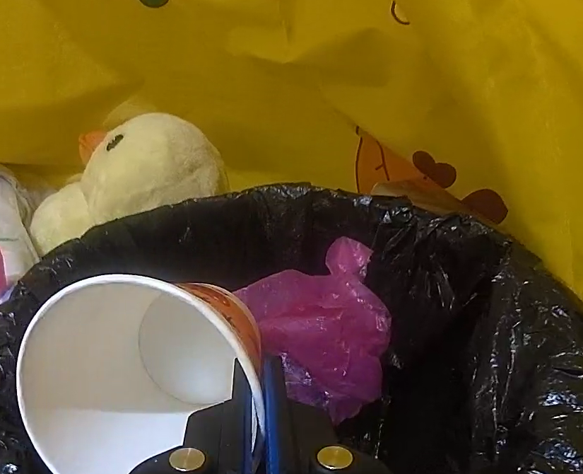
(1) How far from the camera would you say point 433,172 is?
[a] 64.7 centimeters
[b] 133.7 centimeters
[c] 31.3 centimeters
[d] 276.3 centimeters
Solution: [c]
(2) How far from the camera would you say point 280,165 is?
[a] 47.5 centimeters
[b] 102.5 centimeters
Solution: [a]
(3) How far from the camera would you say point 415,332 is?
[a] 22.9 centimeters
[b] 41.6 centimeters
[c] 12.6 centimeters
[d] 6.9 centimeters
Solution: [a]
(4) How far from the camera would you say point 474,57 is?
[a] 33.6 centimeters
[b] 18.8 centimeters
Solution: [b]
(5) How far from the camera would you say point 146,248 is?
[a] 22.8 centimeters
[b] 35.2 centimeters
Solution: [a]
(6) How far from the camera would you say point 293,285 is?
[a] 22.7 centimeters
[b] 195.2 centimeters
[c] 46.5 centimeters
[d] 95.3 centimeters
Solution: [a]
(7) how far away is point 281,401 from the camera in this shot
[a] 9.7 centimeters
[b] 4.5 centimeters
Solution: [a]
